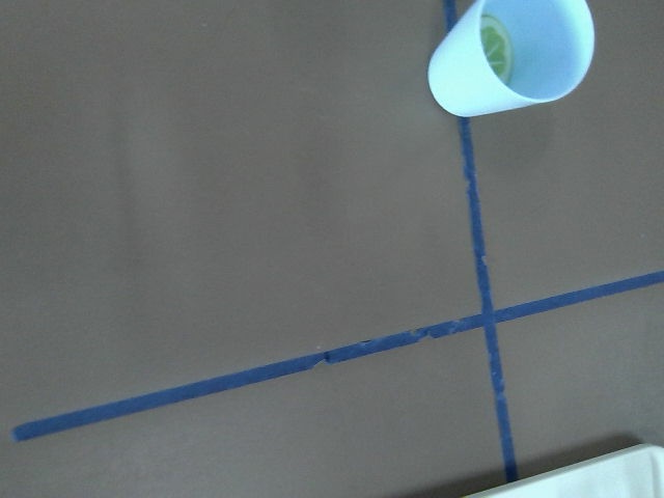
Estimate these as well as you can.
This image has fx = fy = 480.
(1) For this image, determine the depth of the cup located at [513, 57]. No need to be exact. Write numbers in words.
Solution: Thirty-three centimetres.
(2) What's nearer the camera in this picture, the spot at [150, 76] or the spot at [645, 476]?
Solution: The spot at [150, 76].
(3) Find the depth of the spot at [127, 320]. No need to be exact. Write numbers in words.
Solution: Thirty centimetres.
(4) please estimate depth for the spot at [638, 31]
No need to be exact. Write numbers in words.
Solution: Thirty-nine centimetres.
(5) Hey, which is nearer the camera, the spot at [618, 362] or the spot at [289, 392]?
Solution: The spot at [289, 392].
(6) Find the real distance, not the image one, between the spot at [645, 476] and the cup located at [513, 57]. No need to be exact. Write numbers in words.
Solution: Thirty-six centimetres.
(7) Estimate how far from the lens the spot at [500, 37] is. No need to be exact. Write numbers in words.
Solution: Thirty-three centimetres.
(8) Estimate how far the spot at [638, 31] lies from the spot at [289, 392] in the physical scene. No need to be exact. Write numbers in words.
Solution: Thirty-nine centimetres.
